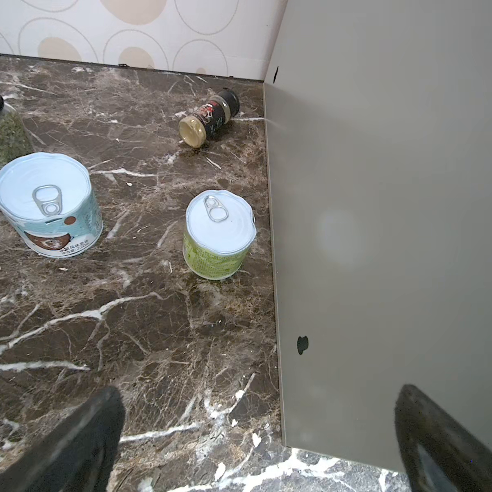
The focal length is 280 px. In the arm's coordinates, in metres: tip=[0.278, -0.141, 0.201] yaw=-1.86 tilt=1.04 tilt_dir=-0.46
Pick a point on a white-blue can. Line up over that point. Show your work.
White-blue can: at (44, 195)
Spot straight below the gripper: (196, 421)
Gap right in the image ≈ -0.158 m
Gap up in the image ≈ 0.162 m
Image right, in the arm's axes = (cos(yaw), sin(yaw)) = (cos(-1.86), sin(-1.86)) = (-0.285, -0.958)
Image up, in the arm's axes = (-sin(yaw), cos(yaw)) = (0.958, -0.285)
Move = gap right × image right + gap up × image up = -0.158 × (-0.285, -0.958) + 0.162 × (0.958, -0.285) = (0.200, 0.105) m
Goal = tip + move = (0.278, -0.141) + (0.200, 0.105) = (0.478, -0.036) m
Length of the move = √(0.200² + 0.105²) = 0.226 m
Already lined up (within 0.02 m)? 0.226 ≥ 0.02, so no
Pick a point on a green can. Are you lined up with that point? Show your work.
Green can: at (218, 216)
Spot straight below the gripper: (196, 421)
Gap right in the image ≈ -0.002 m
Gap up in the image ≈ 0.172 m
Image right, in the arm's axes = (cos(yaw), sin(yaw)) = (cos(-1.86), sin(-1.86)) = (-0.285, -0.958)
Image up, in the arm's axes = (-sin(yaw), cos(yaw)) = (0.958, -0.285)
Move = gap right × image right + gap up × image up = -0.002 × (-0.285, -0.958) + 0.172 × (0.958, -0.285) = (0.165, -0.047) m
Goal = tip + move = (0.278, -0.141) + (0.165, -0.047) = (0.443, -0.188) m
Length of the move = √(0.165² + (-0.047)²) = 0.172 m
Lined up (within 0.02 m)? 0.172 ≥ 0.02, so no
